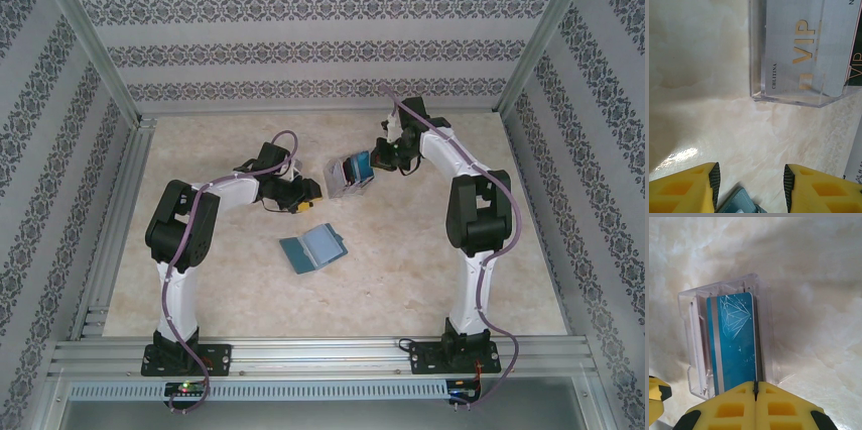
[request] Operator question: how far should I jog the arm left/right and up/down to center on the silver VIP card at (807, 44)? A rough figure will do.
[reply] Shift 4 centimeters right and 6 centimeters up.
[request] Operator question: how far should I jog the arm left/right and up/down to center on the stand at (758, 53)? A rough figure will do.
[reply] Shift 0 centimeters right and 5 centimeters up.
[request] What advance is still needed to bring the fingertips level with the stand at (758, 53)? A rough figure will do.
[reply] 6 centimeters along the approach axis.
